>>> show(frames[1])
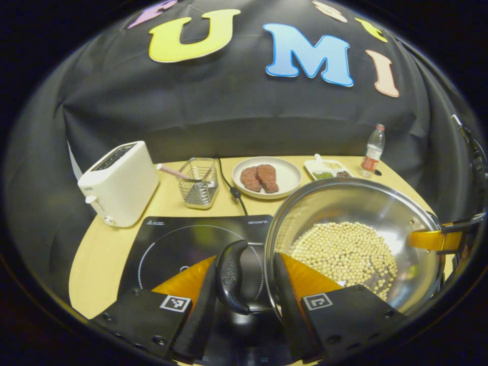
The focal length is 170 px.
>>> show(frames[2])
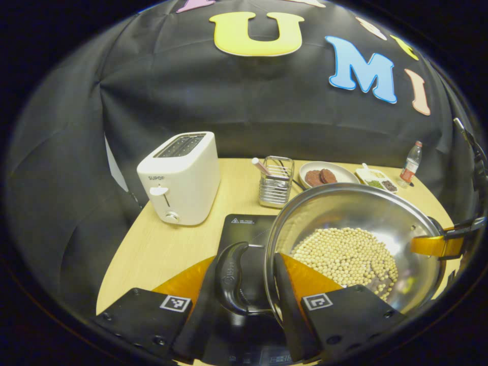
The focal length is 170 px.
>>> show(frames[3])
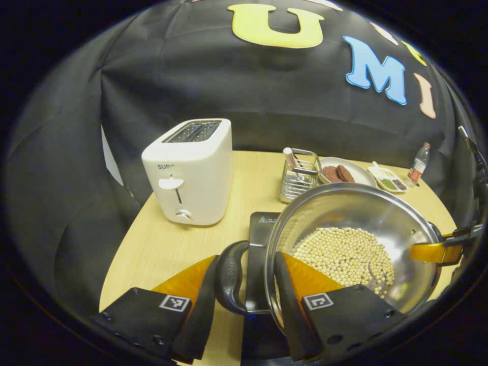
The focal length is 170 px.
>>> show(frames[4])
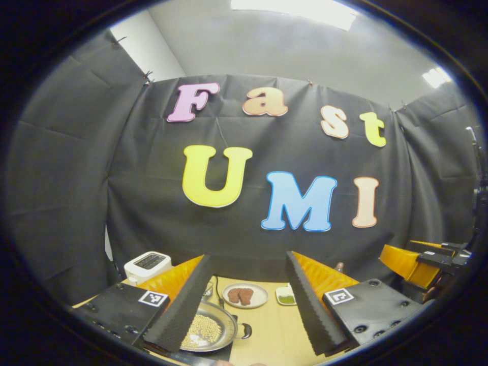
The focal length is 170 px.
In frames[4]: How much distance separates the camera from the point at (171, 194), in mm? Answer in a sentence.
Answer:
The point at (171, 194) sits 793 millimeters from the camera.
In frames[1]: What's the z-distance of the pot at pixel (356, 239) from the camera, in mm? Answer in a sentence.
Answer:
The z-distance from the camera to the pot at pixel (356, 239) is 195 millimeters.
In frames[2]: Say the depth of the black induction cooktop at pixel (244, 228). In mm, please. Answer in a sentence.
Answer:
The black induction cooktop at pixel (244, 228) appears at a camera distance of 295 millimeters.
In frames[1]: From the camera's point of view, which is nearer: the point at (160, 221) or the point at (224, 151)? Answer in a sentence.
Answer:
In the depth comparison of the point at (160, 221) and the point at (224, 151), the closer one is the point at (160, 221).
